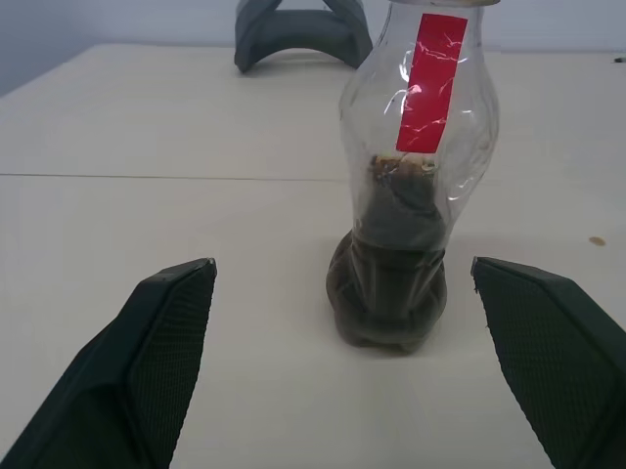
[request] What is the distance between the surface at column 365, row 73 and the little dark cola-like drink at pixel column 392, row 283, measured point to point, in m?
[reply] 0.076 m.
[request] Work out which of the surface at column 469, row 146 and the little dark cola-like drink at pixel column 392, row 283 is closer to the camera.
[reply] The surface at column 469, row 146.
[request] is the surface at column 353, row 389 nearer to camera compared to the surface at column 511, row 319
Write 1 for yes and 0 for no.
[reply] 0
[request] Which of the surface at column 379, row 303 and the surface at column 561, row 332 is at the greater distance from the camera?
[reply] The surface at column 379, row 303.
[request] I want to know how far the surface at column 511, row 319 is from the surface at column 561, row 332. [m]
[reply] 0.016 m.
[request] Which object has the greater depth, the surface at column 496, row 328 or the surface at column 365, row 73?
[reply] The surface at column 365, row 73.
